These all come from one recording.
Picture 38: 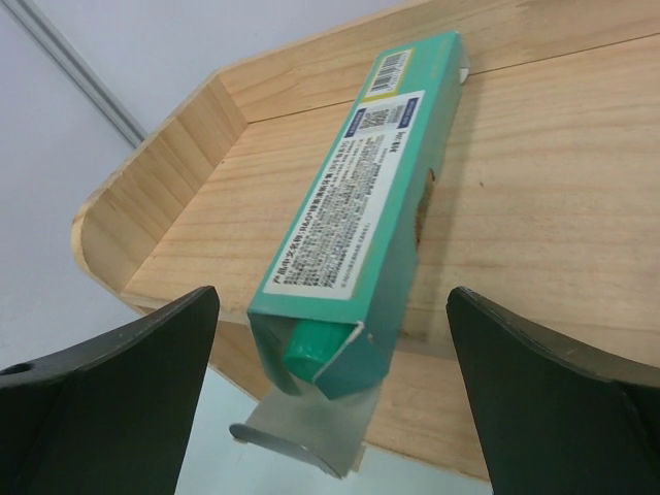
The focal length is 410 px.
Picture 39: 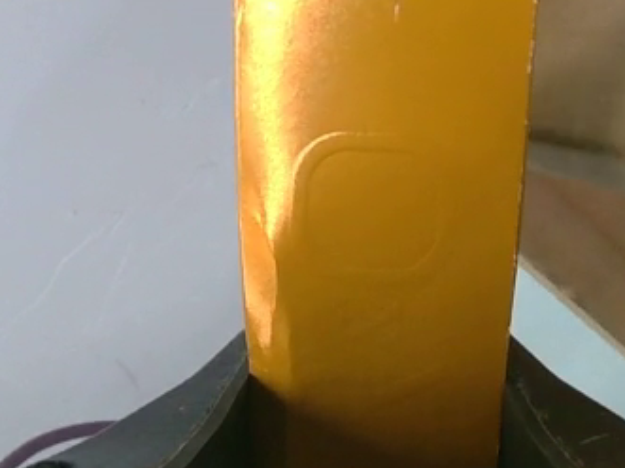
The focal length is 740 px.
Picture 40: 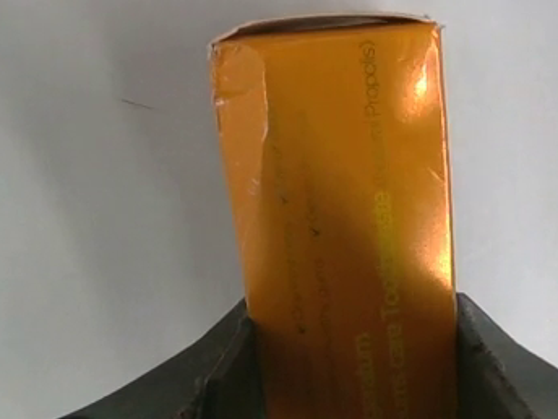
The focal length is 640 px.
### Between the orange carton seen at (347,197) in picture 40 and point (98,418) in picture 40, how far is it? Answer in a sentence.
The estimated distance from the orange carton seen at (347,197) in picture 40 to point (98,418) in picture 40 is 51 mm.

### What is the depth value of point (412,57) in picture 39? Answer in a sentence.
Point (412,57) in picture 39 has a depth from the camera of 96 mm.

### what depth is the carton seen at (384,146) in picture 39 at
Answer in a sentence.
The estimated depth of the carton seen at (384,146) in picture 39 from the camera is 99 mm.

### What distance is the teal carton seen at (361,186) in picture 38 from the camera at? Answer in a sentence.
In camera coordinates, the teal carton seen at (361,186) in picture 38 has a depth of 163 mm.

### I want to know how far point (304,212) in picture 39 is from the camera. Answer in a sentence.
The range from the camera to point (304,212) in picture 39 is 103 mm.

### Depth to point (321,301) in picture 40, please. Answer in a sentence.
Along the camera's viewing axis, point (321,301) in picture 40 is 113 mm out.

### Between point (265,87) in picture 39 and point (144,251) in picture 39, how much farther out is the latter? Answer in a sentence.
Relative to point (265,87) in picture 39, point (144,251) in picture 39 is further back by 614 mm.

